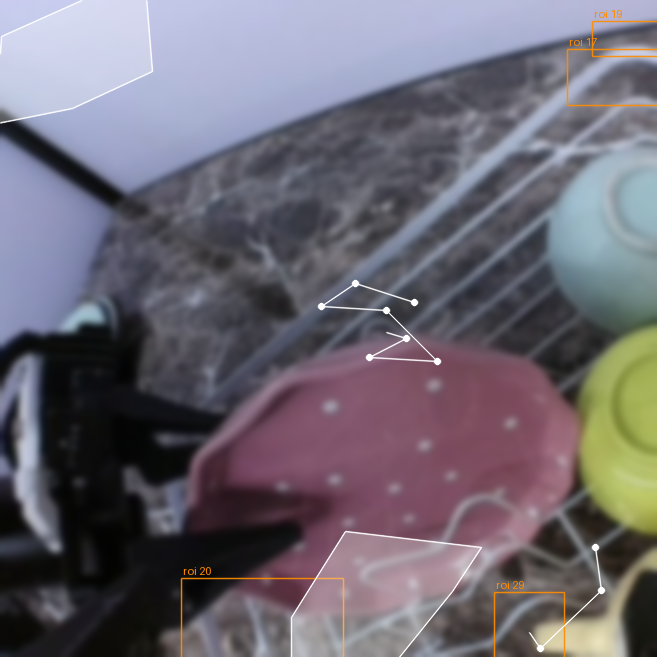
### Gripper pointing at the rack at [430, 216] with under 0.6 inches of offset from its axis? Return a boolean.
false

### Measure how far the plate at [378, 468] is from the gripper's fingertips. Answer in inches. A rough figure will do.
5

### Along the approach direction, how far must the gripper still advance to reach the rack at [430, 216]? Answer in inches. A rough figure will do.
15

